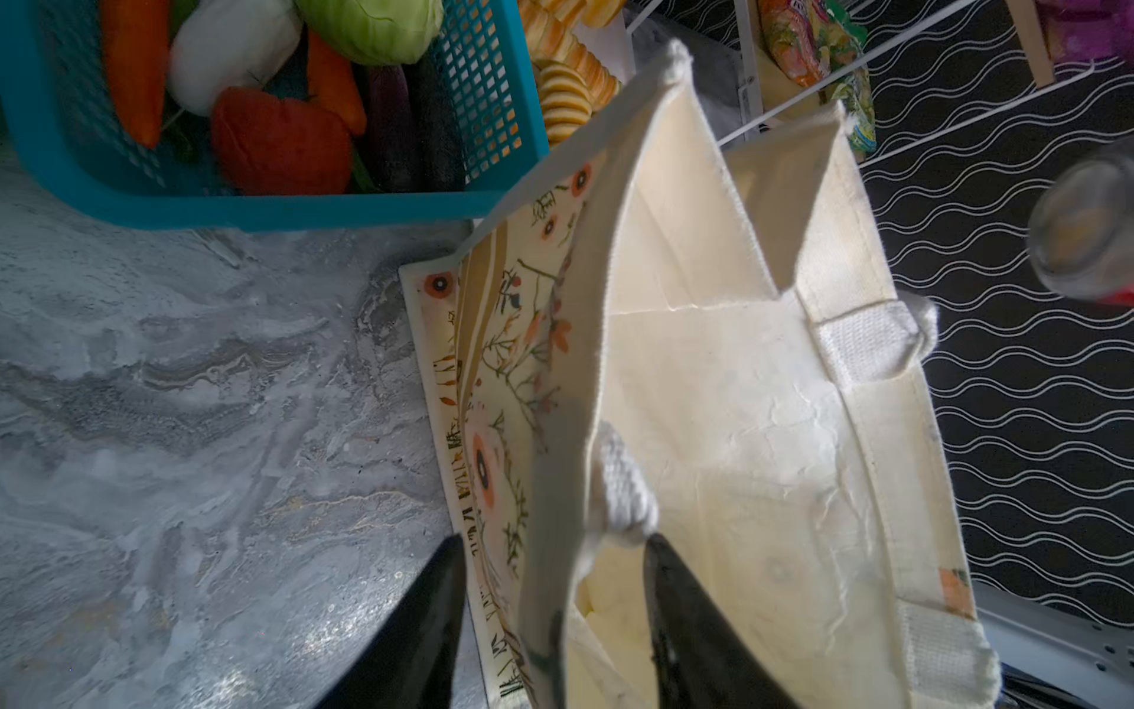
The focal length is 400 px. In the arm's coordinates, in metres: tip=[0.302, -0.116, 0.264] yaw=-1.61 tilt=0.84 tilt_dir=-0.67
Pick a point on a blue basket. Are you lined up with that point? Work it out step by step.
Blue basket: pixel (124, 183)
Where the gripper would land, going straight down: (553, 561)
Offset right in the picture ≈ -0.129 m
Offset up in the picture ≈ 0.132 m
Picture right, in the arm's axes = (cos(yaw), sin(yaw)) = (cos(-1.61), sin(-1.61)) = (-0.039, -0.999)
Picture up, in the arm's axes = (-sin(yaw), cos(yaw)) = (0.999, -0.039)
Move = offset right × picture right + offset up × picture up = -0.129 × (-0.039, -0.999) + 0.132 × (0.999, -0.039) = (0.137, 0.124) m
New position = tip + move = (0.302, -0.116) + (0.137, 0.124) = (0.439, 0.008) m
Distance to move = √(0.137² + 0.124²) = 0.185 m
Lined up (within 0.02 m)? 0.185 ≥ 0.02, so no
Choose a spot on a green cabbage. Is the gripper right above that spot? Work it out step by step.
Green cabbage: pixel (380, 33)
Where the gripper would land, going straight down: (553, 561)
Offset right in the picture ≈ -0.027 m
Offset up in the picture ≈ 0.259 m
Picture right, in the arm's axes = (cos(yaw), sin(yaw)) = (cos(-1.61), sin(-1.61)) = (-0.039, -0.999)
Picture up, in the arm's axes = (-sin(yaw), cos(yaw)) = (0.999, -0.039)
Move = offset right × picture right + offset up × picture up = -0.027 × (-0.039, -0.999) + 0.259 × (0.999, -0.039) = (0.260, 0.017) m
New position = tip + move = (0.302, -0.116) + (0.260, 0.017) = (0.562, -0.099) m
Distance to move = √(0.260² + 0.017²) = 0.261 m
Lined up (within 0.02 m)? 0.261 ≥ 0.02, so no
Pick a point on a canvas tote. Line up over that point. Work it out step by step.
Canvas tote: pixel (746, 439)
Where the gripper would land, going straight down: (553, 561)
Offset right in the picture ≈ 0.157 m
Offset up in the picture ≈ 0.018 m
Picture right, in the arm's axes = (cos(yaw), sin(yaw)) = (cos(-1.61), sin(-1.61)) = (-0.039, -0.999)
Picture up, in the arm's axes = (-sin(yaw), cos(yaw)) = (0.999, -0.039)
Move = offset right × picture right + offset up × picture up = 0.157 × (-0.039, -0.999) + 0.018 × (0.999, -0.039) = (0.012, -0.158) m
New position = tip + move = (0.302, -0.116) + (0.012, -0.158) = (0.314, -0.274) m
Distance to move = √(0.012² + (-0.158)²) = 0.158 m
Lined up before moving (within 0.02 m)? 0.158 ≥ 0.02, so no
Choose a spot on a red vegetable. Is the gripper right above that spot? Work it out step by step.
Red vegetable: pixel (281, 143)
Where the gripper would land, going straight down: (553, 561)
Offset right in the picture ≈ -0.072 m
Offset up in the picture ≈ 0.178 m
Picture right, in the arm's axes = (cos(yaw), sin(yaw)) = (cos(-1.61), sin(-1.61)) = (-0.039, -0.999)
Picture up, in the arm's axes = (-sin(yaw), cos(yaw)) = (0.999, -0.039)
Move = offset right × picture right + offset up × picture up = -0.072 × (-0.039, -0.999) + 0.178 × (0.999, -0.039) = (0.181, 0.065) m
New position = tip + move = (0.302, -0.116) + (0.181, 0.065) = (0.483, -0.051) m
Distance to move = √(0.181² + 0.065²) = 0.192 m
Lined up (within 0.02 m)? 0.192 ≥ 0.02, so no
